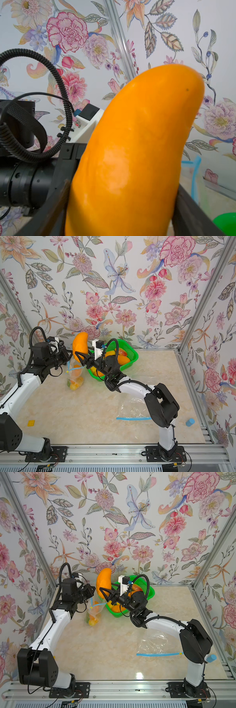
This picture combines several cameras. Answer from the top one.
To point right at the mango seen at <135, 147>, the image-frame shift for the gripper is up.
